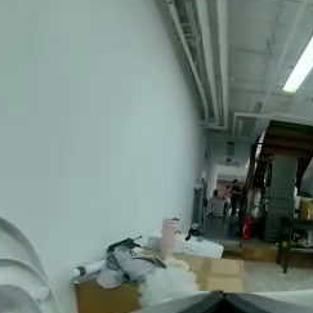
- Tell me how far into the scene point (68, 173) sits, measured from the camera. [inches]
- 35.3 inches
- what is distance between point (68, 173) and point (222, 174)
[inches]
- 162.6 inches
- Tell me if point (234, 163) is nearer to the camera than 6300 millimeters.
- yes
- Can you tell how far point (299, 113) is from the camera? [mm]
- 3140 millimeters
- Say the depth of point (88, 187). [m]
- 1.018 meters
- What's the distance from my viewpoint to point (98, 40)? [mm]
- 1003 millimeters
